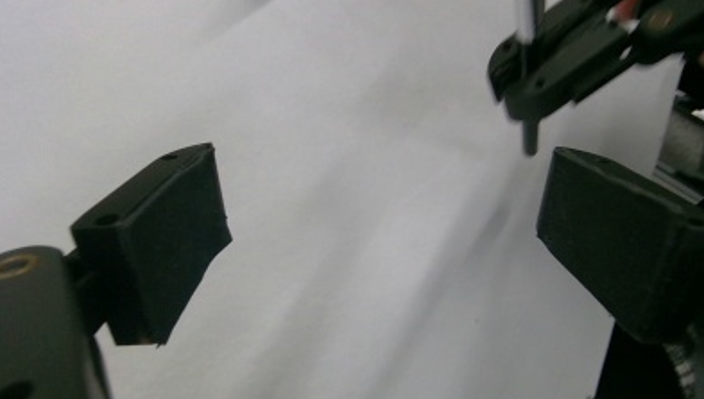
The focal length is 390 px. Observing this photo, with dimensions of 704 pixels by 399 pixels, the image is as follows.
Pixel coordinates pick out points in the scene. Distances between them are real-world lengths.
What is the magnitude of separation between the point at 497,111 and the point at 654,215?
20.0cm

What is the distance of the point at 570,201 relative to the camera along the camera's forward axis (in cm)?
9.0

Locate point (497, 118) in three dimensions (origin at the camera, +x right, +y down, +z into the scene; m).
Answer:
(0.095, -0.053, 0.252)

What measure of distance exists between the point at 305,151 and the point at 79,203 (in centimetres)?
10.9

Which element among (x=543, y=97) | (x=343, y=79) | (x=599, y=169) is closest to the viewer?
(x=599, y=169)

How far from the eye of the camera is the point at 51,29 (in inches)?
8.85

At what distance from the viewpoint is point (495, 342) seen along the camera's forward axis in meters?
0.181

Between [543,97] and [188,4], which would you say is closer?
[543,97]

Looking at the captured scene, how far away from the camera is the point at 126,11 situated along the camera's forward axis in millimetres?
240

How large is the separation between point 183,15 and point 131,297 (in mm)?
232

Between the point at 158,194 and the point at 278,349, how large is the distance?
4.32 inches

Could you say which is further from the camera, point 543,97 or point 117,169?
point 117,169

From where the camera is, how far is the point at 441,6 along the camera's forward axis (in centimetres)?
30.0

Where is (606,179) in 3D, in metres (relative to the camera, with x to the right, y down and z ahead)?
(0.053, -0.004, 0.079)

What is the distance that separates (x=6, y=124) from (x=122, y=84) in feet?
0.181

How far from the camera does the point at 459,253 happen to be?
0.200m

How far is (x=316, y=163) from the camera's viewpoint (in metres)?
0.212

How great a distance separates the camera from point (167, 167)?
87mm

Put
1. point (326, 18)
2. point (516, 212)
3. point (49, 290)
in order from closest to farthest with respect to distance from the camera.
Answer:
point (49, 290) < point (516, 212) < point (326, 18)

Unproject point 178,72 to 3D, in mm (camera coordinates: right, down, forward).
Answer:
(-100, -73, 225)

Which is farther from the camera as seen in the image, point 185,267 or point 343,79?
point 343,79

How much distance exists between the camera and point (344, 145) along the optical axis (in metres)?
0.220

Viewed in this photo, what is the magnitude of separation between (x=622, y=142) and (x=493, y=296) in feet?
0.534
